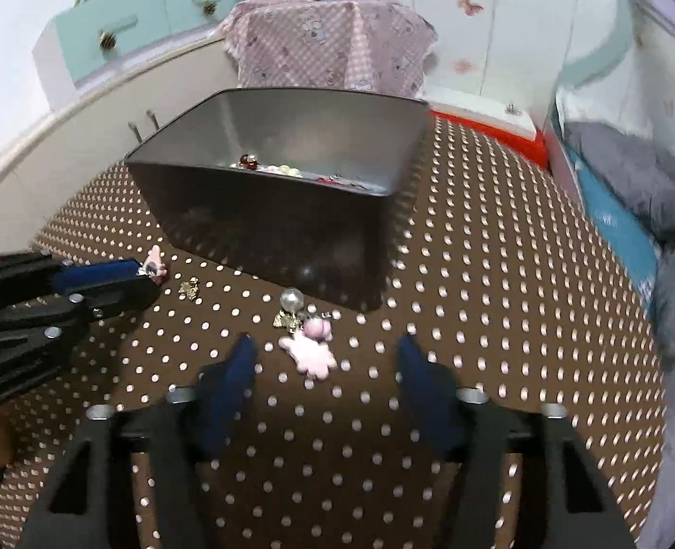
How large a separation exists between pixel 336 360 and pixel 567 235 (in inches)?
7.28

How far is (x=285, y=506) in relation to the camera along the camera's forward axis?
87 mm

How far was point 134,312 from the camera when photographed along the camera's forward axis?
0.140 m

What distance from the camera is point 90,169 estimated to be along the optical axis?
1.702ft

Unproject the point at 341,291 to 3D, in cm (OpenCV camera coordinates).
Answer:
(0.2, 0.8, 13.1)

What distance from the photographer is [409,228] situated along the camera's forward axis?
17.2 centimetres

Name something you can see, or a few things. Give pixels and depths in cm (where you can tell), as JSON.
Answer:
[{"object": "pink flat charm", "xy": [309, 357], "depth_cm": 11.9}, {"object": "clear pearl-like bead", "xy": [292, 299]}]

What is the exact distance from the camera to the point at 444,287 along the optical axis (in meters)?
0.146

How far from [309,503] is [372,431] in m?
0.039

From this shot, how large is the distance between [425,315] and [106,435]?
13.4 centimetres

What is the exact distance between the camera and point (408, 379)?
9.4 centimetres

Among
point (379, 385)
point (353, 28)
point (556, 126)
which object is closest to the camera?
point (379, 385)

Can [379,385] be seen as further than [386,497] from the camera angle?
Yes

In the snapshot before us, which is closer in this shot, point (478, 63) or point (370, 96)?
point (370, 96)

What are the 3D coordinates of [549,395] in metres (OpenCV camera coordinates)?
(0.102, 0.059, 0.106)

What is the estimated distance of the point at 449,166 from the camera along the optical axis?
210 mm

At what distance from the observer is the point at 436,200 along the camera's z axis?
187 mm

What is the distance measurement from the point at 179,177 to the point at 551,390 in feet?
0.653
